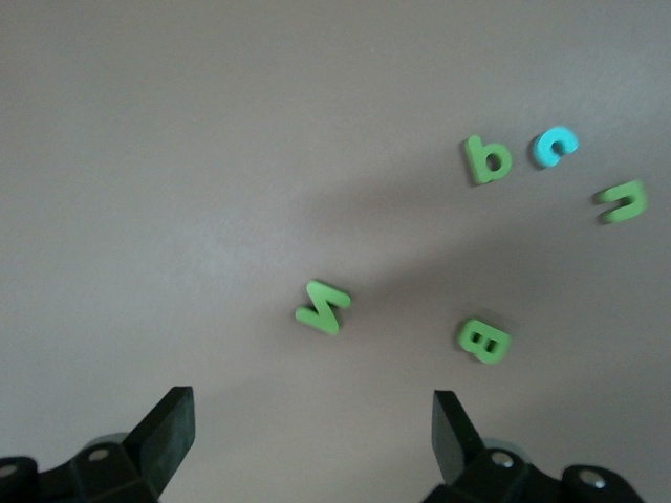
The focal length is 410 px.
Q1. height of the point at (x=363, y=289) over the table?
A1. ~0cm.

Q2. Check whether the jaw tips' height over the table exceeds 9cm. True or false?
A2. True.

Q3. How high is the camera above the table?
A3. ~30cm.

